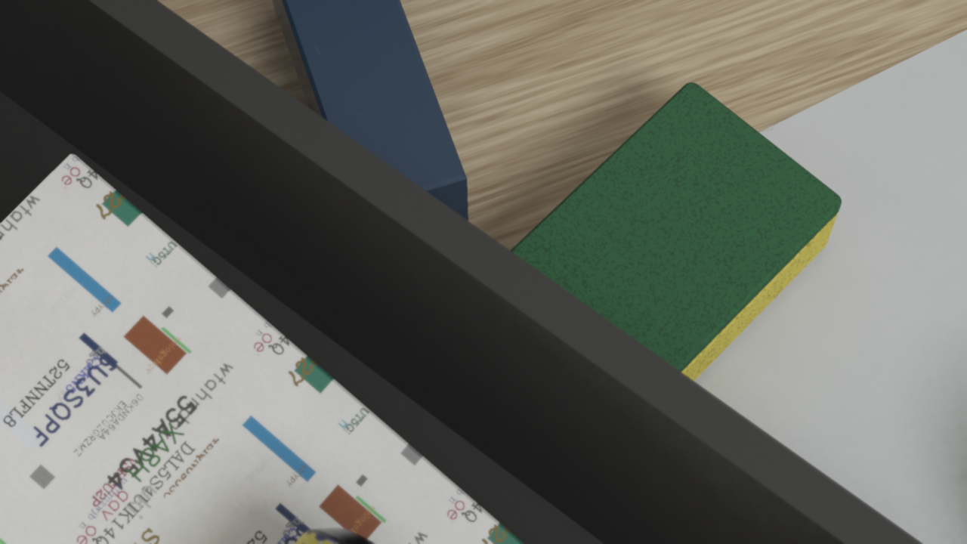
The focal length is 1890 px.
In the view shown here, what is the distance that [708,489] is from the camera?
1.442 ft

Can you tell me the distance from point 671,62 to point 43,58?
197mm

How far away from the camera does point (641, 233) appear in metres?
0.541

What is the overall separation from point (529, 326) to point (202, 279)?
0.273 ft

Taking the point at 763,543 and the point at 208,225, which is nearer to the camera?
the point at 763,543

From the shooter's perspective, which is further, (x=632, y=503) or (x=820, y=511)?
(x=632, y=503)

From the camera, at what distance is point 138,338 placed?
17.83 inches

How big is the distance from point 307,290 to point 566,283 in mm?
73

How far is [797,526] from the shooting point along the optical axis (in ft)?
1.375

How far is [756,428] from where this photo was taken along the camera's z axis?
1.377 ft

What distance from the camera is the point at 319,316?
0.546 m

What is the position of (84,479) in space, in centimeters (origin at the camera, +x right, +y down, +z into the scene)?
(-9.3, 4.9, 44.2)

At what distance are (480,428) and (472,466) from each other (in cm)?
2.0

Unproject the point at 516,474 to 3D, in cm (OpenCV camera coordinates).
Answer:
(0.9, 5.8, 53.5)

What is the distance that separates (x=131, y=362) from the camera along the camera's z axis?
1.480 ft

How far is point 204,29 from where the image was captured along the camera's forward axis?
1.991 ft

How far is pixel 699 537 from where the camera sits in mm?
470

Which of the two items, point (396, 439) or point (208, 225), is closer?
point (396, 439)

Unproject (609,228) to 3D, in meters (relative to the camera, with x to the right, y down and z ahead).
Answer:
(0.036, -0.012, 0.542)

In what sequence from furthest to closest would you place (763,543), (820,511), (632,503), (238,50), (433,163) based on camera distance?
(238,50) > (433,163) > (632,503) > (763,543) > (820,511)

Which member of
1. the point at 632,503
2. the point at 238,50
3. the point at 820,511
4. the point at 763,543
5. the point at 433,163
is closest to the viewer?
the point at 820,511

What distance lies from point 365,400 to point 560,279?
6.8 centimetres

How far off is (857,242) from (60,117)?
0.801 ft
